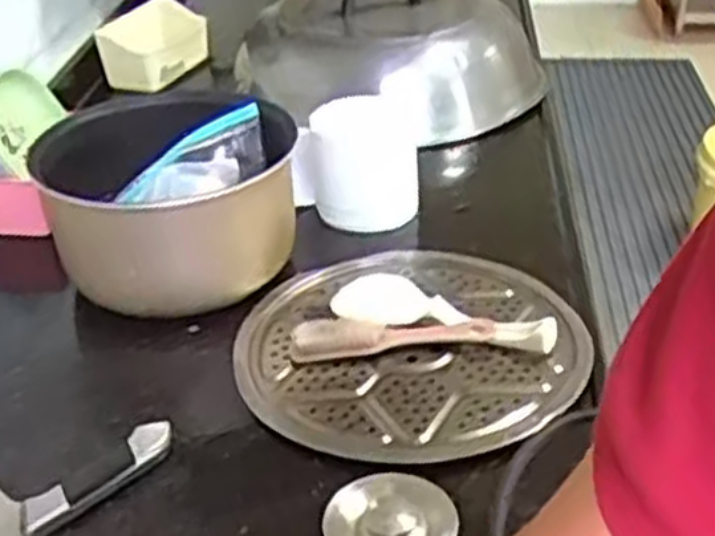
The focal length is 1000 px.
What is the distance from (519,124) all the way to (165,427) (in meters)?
0.68

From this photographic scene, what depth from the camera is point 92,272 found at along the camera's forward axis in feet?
2.83

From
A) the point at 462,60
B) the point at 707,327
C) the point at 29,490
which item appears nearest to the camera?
the point at 707,327

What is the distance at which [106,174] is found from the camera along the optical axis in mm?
934

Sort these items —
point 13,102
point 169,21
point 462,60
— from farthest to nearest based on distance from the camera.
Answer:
point 169,21, point 462,60, point 13,102

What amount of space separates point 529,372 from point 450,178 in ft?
1.69

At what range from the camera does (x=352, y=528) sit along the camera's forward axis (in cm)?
63.7

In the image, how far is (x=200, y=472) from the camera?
706 millimetres

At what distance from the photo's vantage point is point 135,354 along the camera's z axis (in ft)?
2.70

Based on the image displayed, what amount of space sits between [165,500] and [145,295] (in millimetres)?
215

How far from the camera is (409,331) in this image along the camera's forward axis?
821mm

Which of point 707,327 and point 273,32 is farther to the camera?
point 273,32

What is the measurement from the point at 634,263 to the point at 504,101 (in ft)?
5.07

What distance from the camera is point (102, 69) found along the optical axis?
4.574ft

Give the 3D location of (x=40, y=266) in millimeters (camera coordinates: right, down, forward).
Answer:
(-323, -2, 1023)

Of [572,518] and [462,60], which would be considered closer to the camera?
[572,518]

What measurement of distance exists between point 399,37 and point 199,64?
348 millimetres

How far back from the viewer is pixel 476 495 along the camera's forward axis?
0.68m

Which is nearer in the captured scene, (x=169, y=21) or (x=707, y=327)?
(x=707, y=327)

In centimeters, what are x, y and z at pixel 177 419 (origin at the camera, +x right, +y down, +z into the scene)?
(-13.4, 11.3, 74.4)

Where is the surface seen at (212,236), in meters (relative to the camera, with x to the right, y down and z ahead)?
(-0.119, -0.026, 0.824)

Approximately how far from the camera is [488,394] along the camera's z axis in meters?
0.76

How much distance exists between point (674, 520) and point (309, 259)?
795 millimetres
